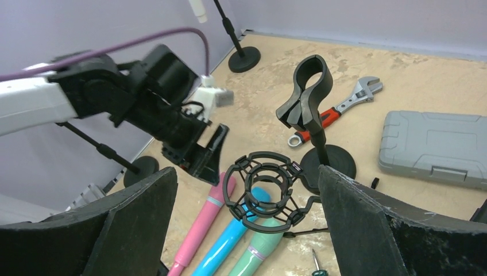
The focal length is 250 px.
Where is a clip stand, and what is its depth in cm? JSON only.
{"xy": [298, 114], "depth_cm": 31.8}
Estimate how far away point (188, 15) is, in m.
0.785
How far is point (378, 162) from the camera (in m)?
0.474
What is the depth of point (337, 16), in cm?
66.3
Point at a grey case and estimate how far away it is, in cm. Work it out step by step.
Pixel: (433, 145)
Opposite edges: (432, 180), (437, 113)
Apparent size = √((437 - 432)² + (180 - 113)²) = 67 px
True size ≈ 11.8 cm
Depth = focal length × true size / apparent size = 250 × 11.8 / 67 = 44.0 cm
